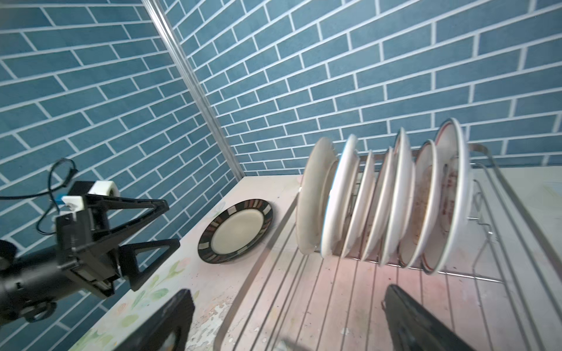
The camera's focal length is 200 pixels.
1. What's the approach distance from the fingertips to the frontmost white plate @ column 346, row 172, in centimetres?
18.4
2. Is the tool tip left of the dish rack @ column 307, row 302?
yes
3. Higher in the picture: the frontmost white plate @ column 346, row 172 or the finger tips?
the frontmost white plate @ column 346, row 172
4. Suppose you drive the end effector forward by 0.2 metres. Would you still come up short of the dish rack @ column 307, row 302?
no
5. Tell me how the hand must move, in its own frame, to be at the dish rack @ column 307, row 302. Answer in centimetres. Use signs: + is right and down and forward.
[4.0, 24.1, 15.9]
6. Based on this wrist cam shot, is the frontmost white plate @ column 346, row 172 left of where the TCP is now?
no
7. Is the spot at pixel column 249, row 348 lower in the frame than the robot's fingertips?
yes
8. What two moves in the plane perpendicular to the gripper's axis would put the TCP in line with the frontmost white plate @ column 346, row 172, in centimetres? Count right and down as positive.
[8.5, 2.0]
